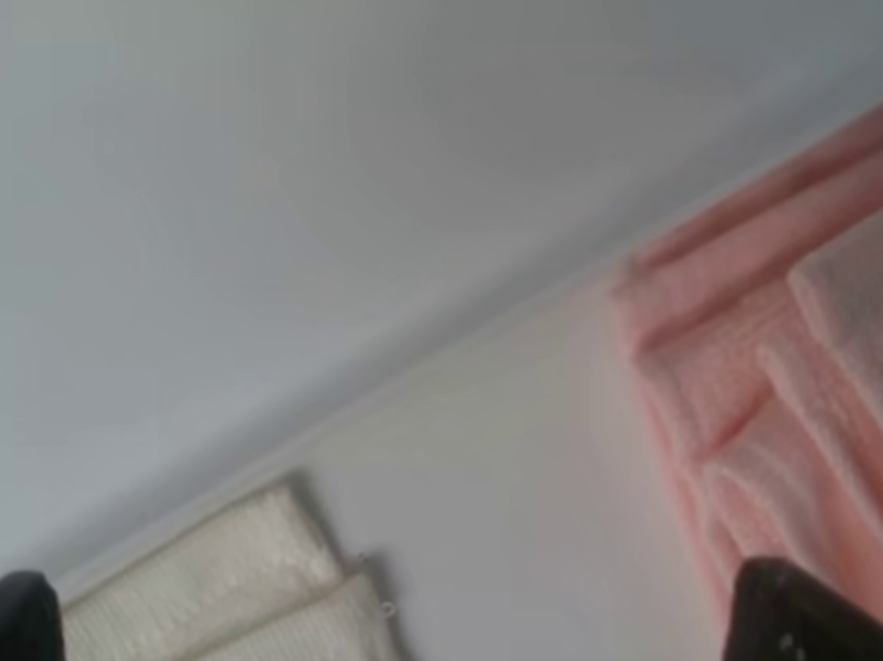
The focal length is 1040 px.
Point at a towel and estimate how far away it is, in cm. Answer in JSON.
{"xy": [250, 565], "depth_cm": 20.9}
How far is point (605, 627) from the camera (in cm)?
22.2
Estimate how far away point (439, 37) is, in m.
0.197
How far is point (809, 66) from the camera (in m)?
0.209
